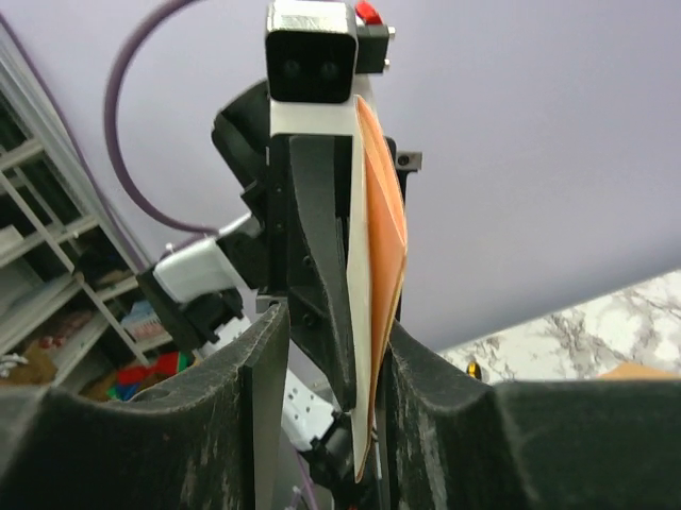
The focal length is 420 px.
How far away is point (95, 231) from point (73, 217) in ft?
0.581

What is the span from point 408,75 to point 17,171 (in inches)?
95.74

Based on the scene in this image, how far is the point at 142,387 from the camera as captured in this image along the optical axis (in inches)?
93.58

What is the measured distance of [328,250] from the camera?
6.95 inches

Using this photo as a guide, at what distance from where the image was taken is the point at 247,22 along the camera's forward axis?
62.2 cm

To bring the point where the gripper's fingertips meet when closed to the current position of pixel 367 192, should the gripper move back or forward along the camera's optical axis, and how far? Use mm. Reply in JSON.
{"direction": "back", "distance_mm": 24}

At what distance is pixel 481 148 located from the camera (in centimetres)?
70.3

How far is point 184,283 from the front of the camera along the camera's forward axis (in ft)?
1.543

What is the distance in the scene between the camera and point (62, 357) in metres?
2.312

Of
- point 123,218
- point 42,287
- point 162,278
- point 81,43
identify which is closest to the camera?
point 162,278

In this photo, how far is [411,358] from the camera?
0.093 m

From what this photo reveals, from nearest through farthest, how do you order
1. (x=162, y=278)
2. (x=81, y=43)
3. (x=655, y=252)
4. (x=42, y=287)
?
1. (x=162, y=278)
2. (x=81, y=43)
3. (x=655, y=252)
4. (x=42, y=287)

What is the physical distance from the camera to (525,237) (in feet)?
2.528

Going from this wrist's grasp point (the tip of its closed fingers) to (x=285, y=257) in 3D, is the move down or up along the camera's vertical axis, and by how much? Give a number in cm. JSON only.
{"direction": "up", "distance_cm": 2.0}

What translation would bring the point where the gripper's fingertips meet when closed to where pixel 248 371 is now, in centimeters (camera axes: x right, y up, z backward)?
(-1.4, -0.5, 6.1)

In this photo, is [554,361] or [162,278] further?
[554,361]

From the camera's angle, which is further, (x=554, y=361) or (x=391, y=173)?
(x=554, y=361)

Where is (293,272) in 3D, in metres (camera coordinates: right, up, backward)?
(-0.025, -0.007, -0.209)

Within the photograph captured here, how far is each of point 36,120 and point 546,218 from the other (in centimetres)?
87.0

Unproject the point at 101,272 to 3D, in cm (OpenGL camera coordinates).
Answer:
(-139.0, -8.4, -237.6)

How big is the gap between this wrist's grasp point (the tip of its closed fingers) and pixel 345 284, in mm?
22

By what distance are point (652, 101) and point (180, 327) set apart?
803 mm

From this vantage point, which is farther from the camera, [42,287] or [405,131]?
[42,287]

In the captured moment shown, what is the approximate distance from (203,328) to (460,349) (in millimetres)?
501

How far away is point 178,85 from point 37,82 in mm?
212

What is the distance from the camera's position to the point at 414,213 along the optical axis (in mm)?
749

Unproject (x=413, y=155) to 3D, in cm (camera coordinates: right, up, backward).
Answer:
(3.6, 5.3, -21.5)
